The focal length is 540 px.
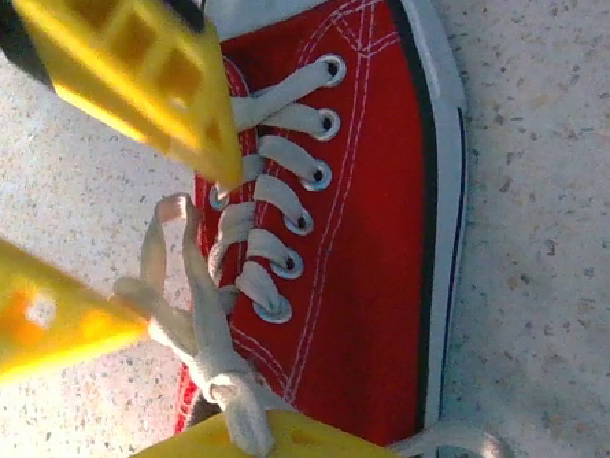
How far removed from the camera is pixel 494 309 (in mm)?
157

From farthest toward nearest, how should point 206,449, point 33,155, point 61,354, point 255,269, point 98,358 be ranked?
1. point 33,155
2. point 98,358
3. point 255,269
4. point 61,354
5. point 206,449

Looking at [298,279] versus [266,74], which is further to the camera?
[266,74]

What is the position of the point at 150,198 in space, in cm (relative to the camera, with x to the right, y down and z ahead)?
(-7.4, -1.5, 25.3)

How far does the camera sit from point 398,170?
0.148m

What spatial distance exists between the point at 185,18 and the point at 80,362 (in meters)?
0.201

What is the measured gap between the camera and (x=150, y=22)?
0.110 m

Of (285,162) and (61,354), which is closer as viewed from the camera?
(61,354)

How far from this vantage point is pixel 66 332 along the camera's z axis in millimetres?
108

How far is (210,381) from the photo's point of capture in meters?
0.096

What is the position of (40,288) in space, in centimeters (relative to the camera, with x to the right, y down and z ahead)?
(-5.3, 1.2, 10.3)

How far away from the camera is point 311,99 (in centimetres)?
16.1

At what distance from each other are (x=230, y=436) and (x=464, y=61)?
0.144 m

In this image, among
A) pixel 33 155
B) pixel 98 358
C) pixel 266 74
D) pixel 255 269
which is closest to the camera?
pixel 255 269

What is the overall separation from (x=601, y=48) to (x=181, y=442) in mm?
151

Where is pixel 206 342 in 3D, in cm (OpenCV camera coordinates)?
(-2.0, 2.3, 10.7)

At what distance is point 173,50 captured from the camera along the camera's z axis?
11.5 centimetres

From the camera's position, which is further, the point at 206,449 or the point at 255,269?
the point at 255,269

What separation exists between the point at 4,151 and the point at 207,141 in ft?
0.963

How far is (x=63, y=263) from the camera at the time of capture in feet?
0.927

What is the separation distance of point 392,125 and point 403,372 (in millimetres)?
66

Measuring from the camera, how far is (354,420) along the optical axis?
0.136 meters
